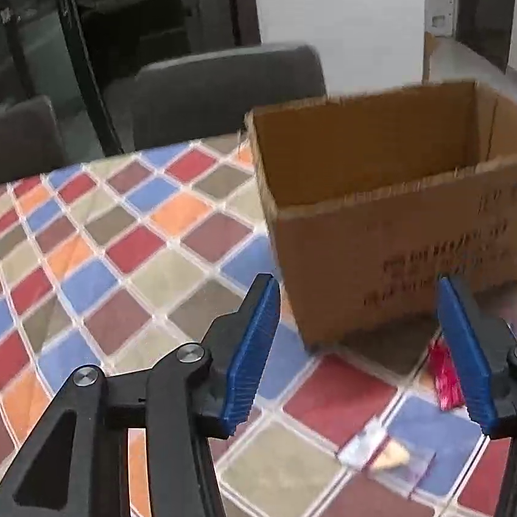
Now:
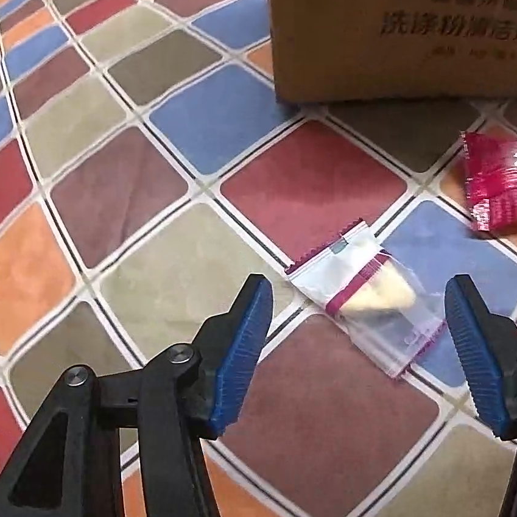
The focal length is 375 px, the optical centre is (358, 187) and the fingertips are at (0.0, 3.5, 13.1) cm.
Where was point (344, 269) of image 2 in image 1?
[368, 447]
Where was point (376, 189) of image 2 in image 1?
[378, 395]
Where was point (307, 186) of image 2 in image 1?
[336, 400]
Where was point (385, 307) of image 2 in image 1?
[394, 464]
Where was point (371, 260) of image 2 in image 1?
[382, 441]
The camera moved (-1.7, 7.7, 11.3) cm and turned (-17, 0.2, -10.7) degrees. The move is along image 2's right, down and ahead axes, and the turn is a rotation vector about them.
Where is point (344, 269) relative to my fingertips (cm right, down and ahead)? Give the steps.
In image 1: (368, 447)
Lens distortion: too large to triangulate
Depth by eye: about 14.9 cm
Right of the camera = (x - centre x) * depth / focal length = (344 - 358) * 14.9 / 375 = -0.6 cm
Down from the camera = (y - centre y) * depth / focal length = (269 - 187) * 14.9 / 375 = 3.3 cm
Offset = (right, down, depth) - fingertips = (-0.6, 3.3, 14.9) - (0.0, 3.5, 13.1) = (-0.6, -0.2, 1.8) cm
Would the fingertips close on that exact spot? no
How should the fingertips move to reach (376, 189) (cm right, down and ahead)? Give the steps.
In image 1: (378, 395)
Lens distortion: too large to triangulate
Depth by eye: about 18.0 cm
Right of the camera = (x - centre x) * depth / focal length = (376 - 358) * 18.0 / 375 = 0.9 cm
Down from the camera = (y - centre y) * depth / focal length = (189 - 187) * 18.0 / 375 = 0.1 cm
Offset = (right, down, depth) - fingertips = (0.9, 0.1, 18.0) - (0.0, 3.5, 13.1) = (0.9, -3.4, 4.9) cm
Would the fingertips close on that exact spot? no
